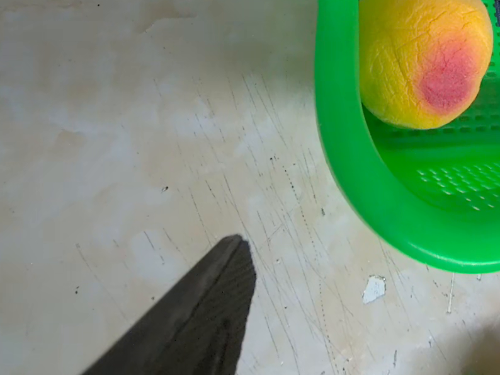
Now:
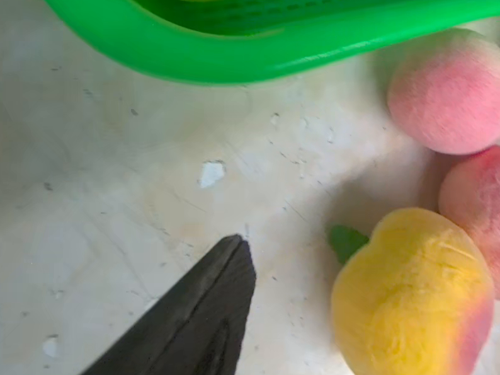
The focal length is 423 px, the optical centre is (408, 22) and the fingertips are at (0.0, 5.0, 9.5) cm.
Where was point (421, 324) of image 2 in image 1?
out of view
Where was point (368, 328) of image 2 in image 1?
out of view
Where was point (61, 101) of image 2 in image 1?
[271, 189]
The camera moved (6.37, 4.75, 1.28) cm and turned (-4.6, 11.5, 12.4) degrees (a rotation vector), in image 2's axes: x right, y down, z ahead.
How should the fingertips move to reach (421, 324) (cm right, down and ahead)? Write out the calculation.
Match in image 1: out of view, so can't triangulate
Depth ≈ 17.8 cm
Right of the camera ≈ 0.5 cm
Down from the camera ≈ 11.9 cm
Offset = (right, down, depth) − fingertips = (0.5, 11.9, 17.8) − (0.0, 5.0, 9.5) = (0.5, 6.9, 8.3) cm
If I closed now, would that point be between the fingertips? no
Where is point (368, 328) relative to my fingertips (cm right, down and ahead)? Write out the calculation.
Match in image 1: out of view, so can't triangulate
Depth ≈ 18.2 cm
Right of the camera ≈ -1.7 cm
Down from the camera ≈ 12.3 cm
Offset = (right, down, depth) − fingertips = (-1.7, 12.3, 18.2) − (0.0, 5.0, 9.5) = (-1.7, 7.3, 8.7) cm
If I closed now, would that point be between the fingertips? no
